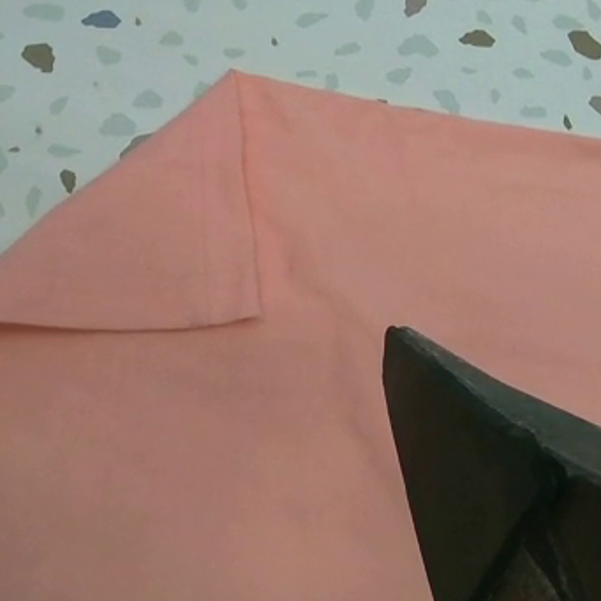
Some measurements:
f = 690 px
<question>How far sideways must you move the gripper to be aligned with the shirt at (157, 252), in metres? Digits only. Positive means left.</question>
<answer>+0.019</answer>
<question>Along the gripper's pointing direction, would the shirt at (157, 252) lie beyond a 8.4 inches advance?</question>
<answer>No.</answer>
